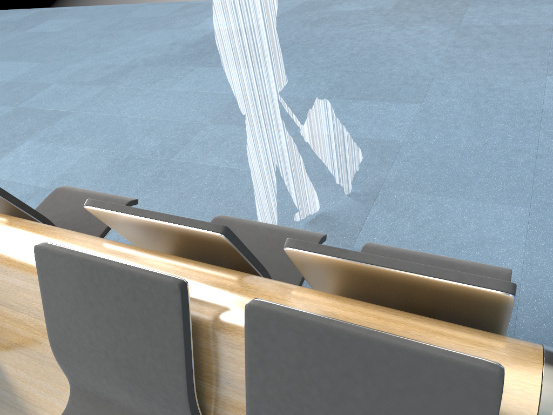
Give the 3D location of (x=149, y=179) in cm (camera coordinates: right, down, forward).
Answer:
(-83, -19, 314)

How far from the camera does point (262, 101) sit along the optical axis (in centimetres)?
205

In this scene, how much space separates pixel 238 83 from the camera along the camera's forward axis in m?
1.94

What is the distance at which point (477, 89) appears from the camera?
3317mm

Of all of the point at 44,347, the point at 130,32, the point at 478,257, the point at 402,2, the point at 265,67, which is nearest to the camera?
the point at 44,347

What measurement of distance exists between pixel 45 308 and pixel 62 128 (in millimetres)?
3067

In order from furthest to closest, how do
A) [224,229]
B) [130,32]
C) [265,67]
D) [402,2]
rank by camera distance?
[130,32] → [402,2] → [265,67] → [224,229]

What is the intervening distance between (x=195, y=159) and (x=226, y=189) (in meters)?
0.48

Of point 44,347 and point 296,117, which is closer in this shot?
point 44,347

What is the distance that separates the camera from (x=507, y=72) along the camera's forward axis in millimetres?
3438

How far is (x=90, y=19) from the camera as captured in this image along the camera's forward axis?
6.77 m

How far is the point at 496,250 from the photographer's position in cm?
216

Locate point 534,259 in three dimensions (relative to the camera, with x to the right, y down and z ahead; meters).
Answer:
(1.12, 0.22, 2.08)

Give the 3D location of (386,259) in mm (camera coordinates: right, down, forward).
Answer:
(233, 110, 1010)

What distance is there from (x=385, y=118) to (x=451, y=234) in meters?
1.20

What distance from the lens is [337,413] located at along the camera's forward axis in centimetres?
95

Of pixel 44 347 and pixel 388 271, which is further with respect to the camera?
pixel 44 347

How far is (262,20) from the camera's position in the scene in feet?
6.17

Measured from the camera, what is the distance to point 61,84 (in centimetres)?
486

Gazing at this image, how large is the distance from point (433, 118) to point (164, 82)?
249 cm

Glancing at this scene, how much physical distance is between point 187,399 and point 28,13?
8.46 metres

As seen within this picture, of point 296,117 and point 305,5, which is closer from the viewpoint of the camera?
point 296,117

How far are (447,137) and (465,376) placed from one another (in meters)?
2.36
